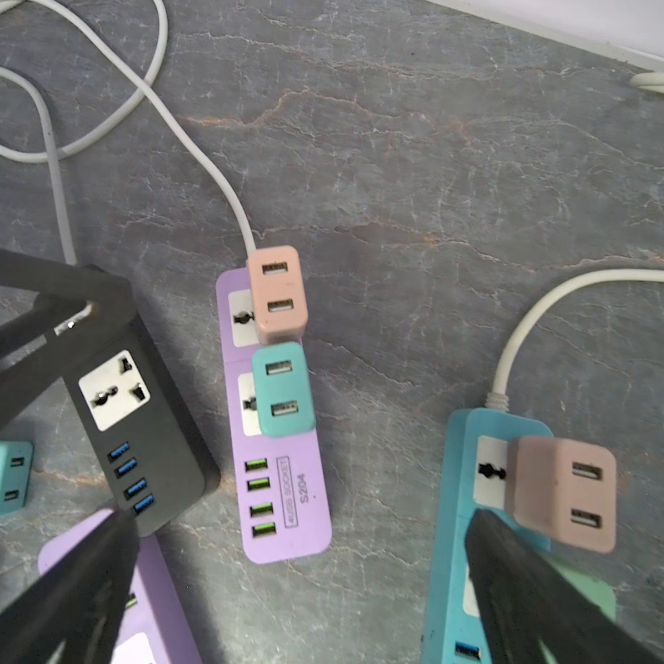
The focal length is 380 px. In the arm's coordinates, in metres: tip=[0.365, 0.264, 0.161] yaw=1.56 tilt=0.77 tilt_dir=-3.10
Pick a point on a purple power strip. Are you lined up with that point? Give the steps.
Purple power strip: pixel (296, 493)
Going straight down, the gripper lands at: (307, 483)
Error right in the picture ≈ -0.006 m
Error up in the picture ≈ -0.005 m
Picture right, in the arm's axes = (cos(yaw), sin(yaw)) = (cos(1.56), sin(1.56)) = (0.011, 1.000)
Picture up, in the arm's axes = (-sin(yaw), cos(yaw)) = (-1.000, 0.011)
Move = error right · picture right + error up · picture up = -0.006 · (0.011, 1.000) + (-0.005) · (-1.000, 0.011) = (0.005, -0.006) m
Target = tip + move = (0.365, 0.264) + (0.005, -0.006) = (0.370, 0.258) m
Distance to move = √(0.005² + (-0.006)²) = 0.008 m
Lined up (within 0.02 m)? 0.008 < 0.02, so yes
